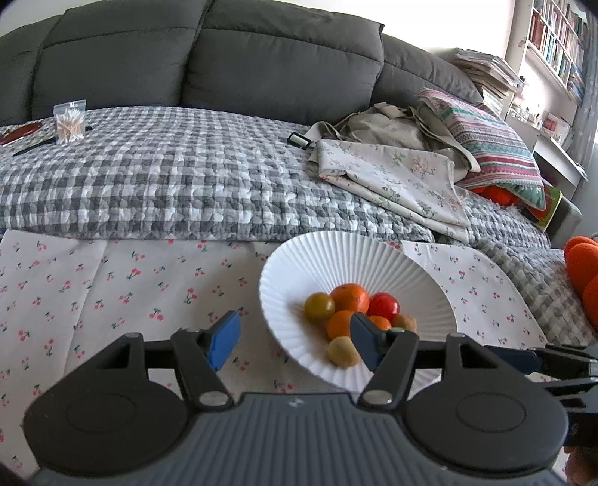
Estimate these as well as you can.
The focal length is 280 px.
Depth-wise, the striped pillow or the yellow-green tomato at (318, 307): which comes first?
A) the yellow-green tomato B) the striped pillow
-> A) the yellow-green tomato
depth from camera for the red tomato at (383, 304)
A) 27.1cm B) 38.8cm
-> A) 27.1cm
Edge to edge, how wide is the yellow-green tomato at (318, 307)?
A) 0.8cm B) 2.9cm C) 1.9cm D) 1.3cm
-> B) 2.9cm
What's the spatial distance between the red tomato at (383, 304) and the striped pillow at (507, 164)?
A) 27.0cm B) 57.6cm
-> B) 57.6cm
